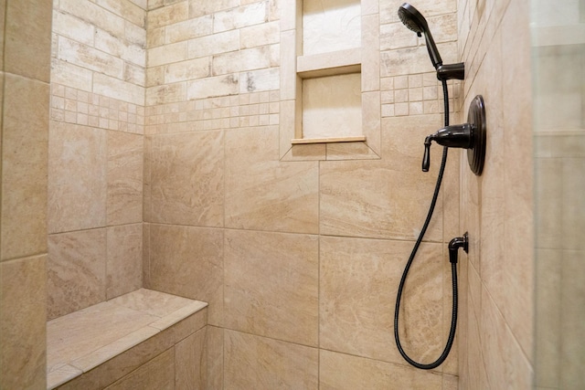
The recessed shelf located at <329, 63> lies at roughly one hundred twenty-one centimetres from the camera.
The travertine tile located at <376, 299> lies at roughly one hundred fifteen centimetres from the camera.
The oil-rubbed bronze fixture located at <463, 137> lies at roughly seventy centimetres from the camera.
The round escutcheon plate located at <477, 134> lies at roughly sixty-six centimetres from the camera.
The spot at pixel <221, 314> lies at roughly one hundred thirty-nine centimetres from the camera.
The spot at pixel <306, 241> lies at roughly one hundred twenty-four centimetres from the camera.
